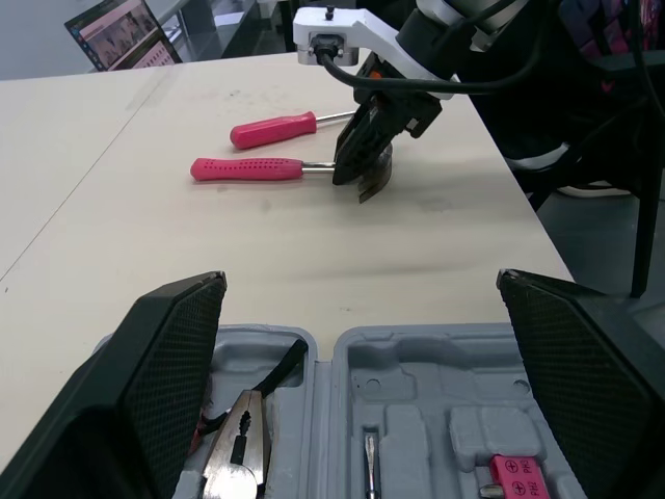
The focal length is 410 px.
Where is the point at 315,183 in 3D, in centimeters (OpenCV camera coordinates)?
(-1.5, -5.7, 34.6)

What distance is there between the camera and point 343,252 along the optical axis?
0.924 ft

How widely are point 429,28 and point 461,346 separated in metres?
0.197

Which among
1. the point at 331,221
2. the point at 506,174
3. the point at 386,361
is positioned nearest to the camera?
the point at 386,361

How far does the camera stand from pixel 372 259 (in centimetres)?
27.5

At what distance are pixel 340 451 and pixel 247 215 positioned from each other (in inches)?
7.96

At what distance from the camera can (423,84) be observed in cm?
24.9

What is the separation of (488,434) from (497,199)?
194 mm

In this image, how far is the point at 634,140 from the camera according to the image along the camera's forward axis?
3.151 ft

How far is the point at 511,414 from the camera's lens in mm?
176

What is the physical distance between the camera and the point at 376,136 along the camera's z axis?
0.992 feet

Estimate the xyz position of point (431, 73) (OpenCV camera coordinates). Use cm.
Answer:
(6.5, -11.8, 26.8)

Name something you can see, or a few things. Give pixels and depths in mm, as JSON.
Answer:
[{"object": "pliers", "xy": [236, 457], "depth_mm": 172}]

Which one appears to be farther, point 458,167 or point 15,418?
point 458,167

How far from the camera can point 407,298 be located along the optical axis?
247 mm

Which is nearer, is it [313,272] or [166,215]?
[313,272]

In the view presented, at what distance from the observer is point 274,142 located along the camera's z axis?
1.338ft

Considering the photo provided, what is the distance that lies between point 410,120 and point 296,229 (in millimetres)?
114
